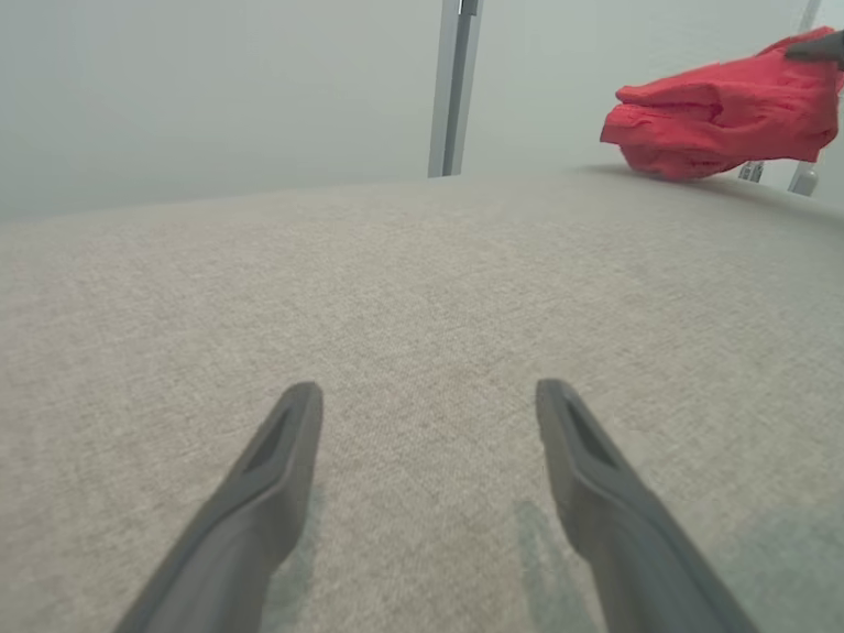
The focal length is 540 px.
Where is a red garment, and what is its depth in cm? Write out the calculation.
Position in the image: (738, 111)
Edges: (711, 65), (740, 163)
Span in pixels = sqrt((740 - 711)**2 + (163 - 65)**2) = 102 px
Real span ~ 7.9 cm
Distance = focal length * real span / span in pixels = 540 * 7.9 / 102 = 41.8 cm
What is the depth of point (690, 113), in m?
0.41
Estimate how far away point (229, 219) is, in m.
0.26
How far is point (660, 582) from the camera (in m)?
0.06
